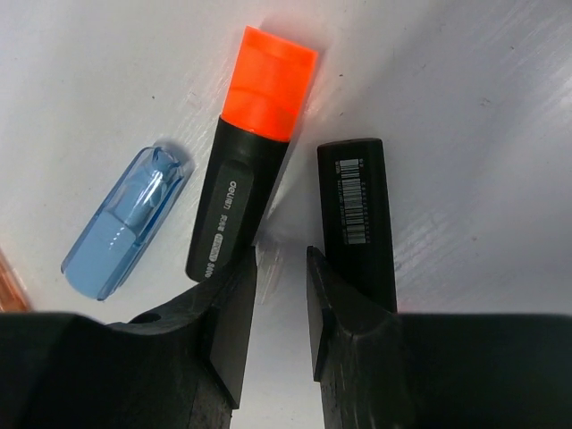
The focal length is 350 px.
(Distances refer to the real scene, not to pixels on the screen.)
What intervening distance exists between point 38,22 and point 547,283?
9.01 inches

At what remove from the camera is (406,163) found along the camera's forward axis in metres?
0.133

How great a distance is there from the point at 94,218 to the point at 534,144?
17.8 centimetres

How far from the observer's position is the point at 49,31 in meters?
0.139

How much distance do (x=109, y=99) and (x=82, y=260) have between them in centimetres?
7.3

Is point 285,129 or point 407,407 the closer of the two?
point 407,407

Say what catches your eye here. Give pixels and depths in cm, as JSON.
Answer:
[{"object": "orange-capped highlighter", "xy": [241, 206], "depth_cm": 13.5}, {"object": "black highlighter", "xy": [356, 214], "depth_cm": 13.0}]

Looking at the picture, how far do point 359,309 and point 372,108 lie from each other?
0.078 metres

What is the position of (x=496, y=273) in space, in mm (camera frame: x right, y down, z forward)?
(82, 25, 141)

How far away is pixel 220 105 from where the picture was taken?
0.137m

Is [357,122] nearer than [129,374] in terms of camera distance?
No

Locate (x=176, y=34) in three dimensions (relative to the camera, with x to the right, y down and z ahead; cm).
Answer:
(-4.4, -6.7, 13.1)

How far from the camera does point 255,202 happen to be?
0.442ft

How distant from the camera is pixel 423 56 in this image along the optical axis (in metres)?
0.120

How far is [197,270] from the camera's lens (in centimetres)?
15.0

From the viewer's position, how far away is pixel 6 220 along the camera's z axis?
0.571 feet

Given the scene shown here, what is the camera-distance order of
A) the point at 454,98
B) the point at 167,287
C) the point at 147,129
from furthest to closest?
the point at 167,287, the point at 147,129, the point at 454,98

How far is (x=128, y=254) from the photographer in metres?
0.156
